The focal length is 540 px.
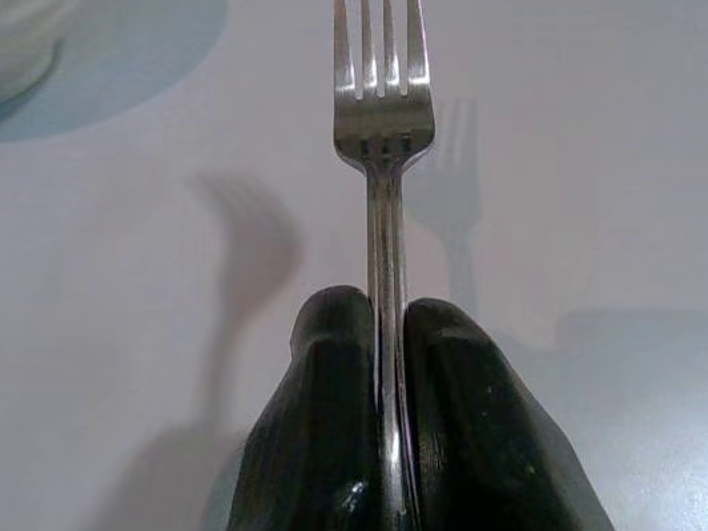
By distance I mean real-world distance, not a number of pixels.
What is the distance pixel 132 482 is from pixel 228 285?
0.055m

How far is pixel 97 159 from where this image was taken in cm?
17.9

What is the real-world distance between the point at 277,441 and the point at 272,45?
18.5 cm

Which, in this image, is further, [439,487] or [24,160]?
[24,160]

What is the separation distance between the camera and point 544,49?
21.0 centimetres

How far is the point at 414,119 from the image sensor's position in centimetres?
12.6

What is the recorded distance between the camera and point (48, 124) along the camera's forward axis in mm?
188

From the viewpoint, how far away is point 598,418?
0.131 meters

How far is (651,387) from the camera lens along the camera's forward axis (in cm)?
13.5

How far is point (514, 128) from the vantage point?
0.185m

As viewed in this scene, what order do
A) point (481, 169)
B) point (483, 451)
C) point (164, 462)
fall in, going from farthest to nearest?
point (481, 169)
point (164, 462)
point (483, 451)

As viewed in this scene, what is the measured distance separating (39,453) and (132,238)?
0.063m

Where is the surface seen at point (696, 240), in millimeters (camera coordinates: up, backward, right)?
(7, -160, 100)

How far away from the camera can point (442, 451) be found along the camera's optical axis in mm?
65

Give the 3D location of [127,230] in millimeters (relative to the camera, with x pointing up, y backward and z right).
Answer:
(10, -162, -68)

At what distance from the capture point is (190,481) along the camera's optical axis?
0.121 metres

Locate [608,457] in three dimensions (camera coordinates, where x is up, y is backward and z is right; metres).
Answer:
(-0.045, -0.126, 0.059)

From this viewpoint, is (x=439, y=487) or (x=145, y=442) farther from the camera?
(x=145, y=442)

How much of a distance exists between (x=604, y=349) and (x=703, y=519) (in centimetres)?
4.2

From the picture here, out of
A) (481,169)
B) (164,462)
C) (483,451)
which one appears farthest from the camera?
(481,169)

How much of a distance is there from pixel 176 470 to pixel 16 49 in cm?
14.7

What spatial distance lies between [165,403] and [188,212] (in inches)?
2.41
